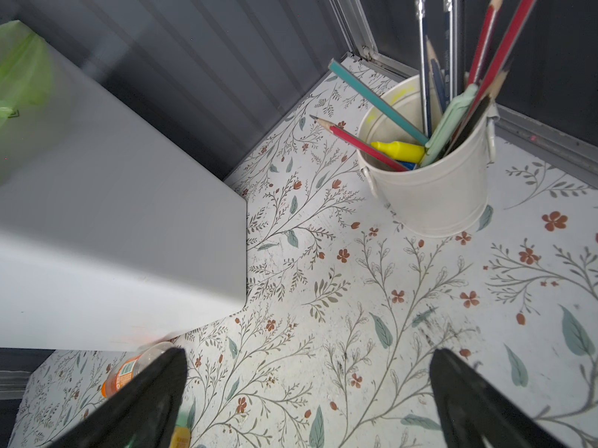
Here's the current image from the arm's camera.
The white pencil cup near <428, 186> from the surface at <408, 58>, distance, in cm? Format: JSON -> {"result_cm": 35.3}
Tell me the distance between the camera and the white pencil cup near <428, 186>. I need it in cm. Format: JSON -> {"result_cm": 18.3}
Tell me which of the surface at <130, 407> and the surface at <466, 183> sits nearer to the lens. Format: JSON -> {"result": "surface at <130, 407>"}
